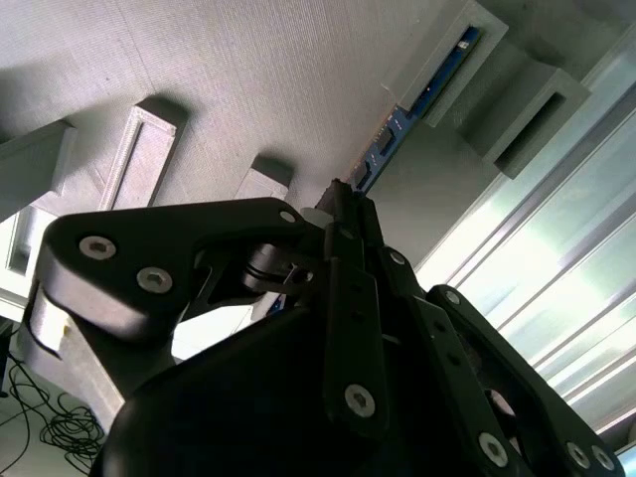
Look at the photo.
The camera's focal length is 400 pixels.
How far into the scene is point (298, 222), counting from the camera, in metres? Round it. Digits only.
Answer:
0.12
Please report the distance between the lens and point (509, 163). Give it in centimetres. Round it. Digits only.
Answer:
14
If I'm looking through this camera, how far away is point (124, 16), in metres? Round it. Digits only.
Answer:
0.14
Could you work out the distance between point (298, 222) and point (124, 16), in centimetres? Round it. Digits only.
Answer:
10
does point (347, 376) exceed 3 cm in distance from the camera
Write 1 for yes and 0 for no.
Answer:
1
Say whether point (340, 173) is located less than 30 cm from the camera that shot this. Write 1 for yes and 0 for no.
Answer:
1
